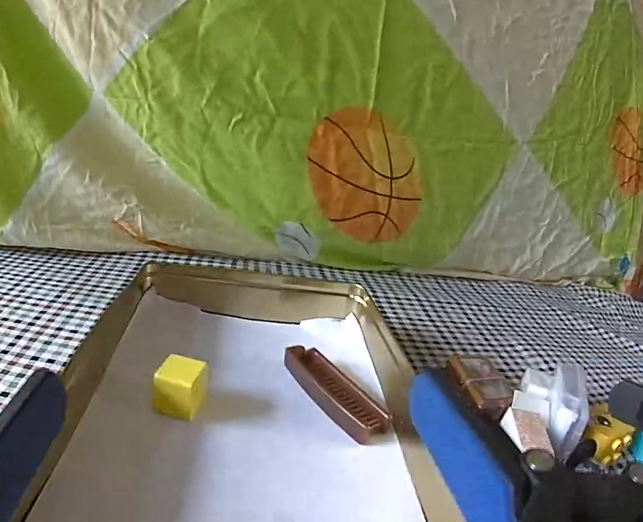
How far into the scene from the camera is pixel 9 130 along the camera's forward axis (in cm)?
36.5

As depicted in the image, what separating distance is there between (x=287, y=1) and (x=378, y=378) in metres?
0.390

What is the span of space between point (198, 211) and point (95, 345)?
0.897ft

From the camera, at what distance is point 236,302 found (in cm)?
36.6

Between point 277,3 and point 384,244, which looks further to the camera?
point 384,244

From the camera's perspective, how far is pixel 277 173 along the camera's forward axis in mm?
462

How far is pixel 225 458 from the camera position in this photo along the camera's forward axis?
0.209 meters

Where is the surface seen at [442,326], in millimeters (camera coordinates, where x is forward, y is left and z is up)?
(442, -134, -71)

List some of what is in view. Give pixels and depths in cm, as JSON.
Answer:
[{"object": "yellow cube", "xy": [181, 386], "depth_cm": 22.2}]

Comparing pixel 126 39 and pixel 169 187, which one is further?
pixel 169 187

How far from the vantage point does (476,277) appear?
59.3cm

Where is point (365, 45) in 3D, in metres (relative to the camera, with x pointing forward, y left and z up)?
(0.436, -0.060, 0.246)

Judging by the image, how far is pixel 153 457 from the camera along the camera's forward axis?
19.4 cm

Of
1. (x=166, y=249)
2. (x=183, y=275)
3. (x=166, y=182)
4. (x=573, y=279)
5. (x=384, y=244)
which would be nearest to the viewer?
(x=183, y=275)

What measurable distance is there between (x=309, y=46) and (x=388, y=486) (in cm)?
42.1

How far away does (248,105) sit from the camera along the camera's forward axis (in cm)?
42.8

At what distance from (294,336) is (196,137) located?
24.2 cm

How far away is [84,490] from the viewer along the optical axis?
0.509ft
